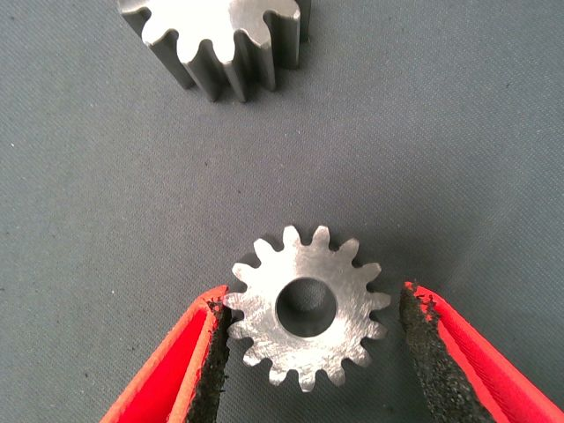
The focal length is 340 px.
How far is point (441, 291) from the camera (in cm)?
10.1
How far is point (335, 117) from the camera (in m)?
0.10
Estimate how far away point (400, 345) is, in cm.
10.1
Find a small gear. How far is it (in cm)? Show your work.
Position in the image: (302, 352)
Opposite edges: (292, 368), (326, 226)
Span in the image = √((326 − 292)² + (368 − 226)²) = 146 px
Real span ≈ 3.7 cm
Depth = focal length × real span ÷ span in the image = 340 × 3.7 ÷ 146 = 8.6 cm
